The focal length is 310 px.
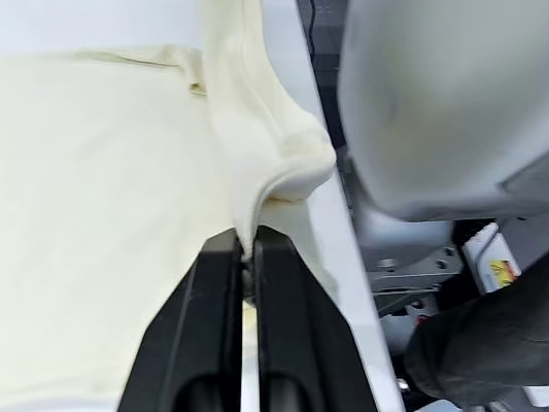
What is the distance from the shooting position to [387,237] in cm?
25.9

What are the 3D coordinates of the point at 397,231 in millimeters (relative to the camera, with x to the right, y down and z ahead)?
(101, 21, 257)

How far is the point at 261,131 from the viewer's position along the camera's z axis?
0.393ft

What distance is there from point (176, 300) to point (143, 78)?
1.001ft

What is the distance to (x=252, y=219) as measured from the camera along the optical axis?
87mm

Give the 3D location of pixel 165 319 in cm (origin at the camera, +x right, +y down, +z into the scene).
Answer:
(-2.2, 2.3, 6.2)

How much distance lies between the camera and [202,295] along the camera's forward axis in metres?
0.07

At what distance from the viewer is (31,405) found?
0.17 meters

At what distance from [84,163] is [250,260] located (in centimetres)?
24.1

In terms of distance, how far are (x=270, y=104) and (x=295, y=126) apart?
0.02 m

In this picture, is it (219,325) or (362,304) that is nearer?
(219,325)

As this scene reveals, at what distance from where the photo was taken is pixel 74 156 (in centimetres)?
26.5

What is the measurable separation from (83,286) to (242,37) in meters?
0.18

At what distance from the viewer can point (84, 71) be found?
318 mm

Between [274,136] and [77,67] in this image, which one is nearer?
[274,136]

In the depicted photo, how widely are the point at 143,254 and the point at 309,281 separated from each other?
185 millimetres

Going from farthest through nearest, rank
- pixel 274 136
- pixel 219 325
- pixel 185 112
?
pixel 185 112 → pixel 274 136 → pixel 219 325

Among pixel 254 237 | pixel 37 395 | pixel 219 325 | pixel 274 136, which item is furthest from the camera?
pixel 37 395

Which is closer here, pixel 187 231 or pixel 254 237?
pixel 254 237

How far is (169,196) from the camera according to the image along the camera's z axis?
0.25 m

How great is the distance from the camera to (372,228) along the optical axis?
0.26 metres

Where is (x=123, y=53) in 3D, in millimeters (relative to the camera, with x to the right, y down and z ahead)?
(-152, -153, 325)
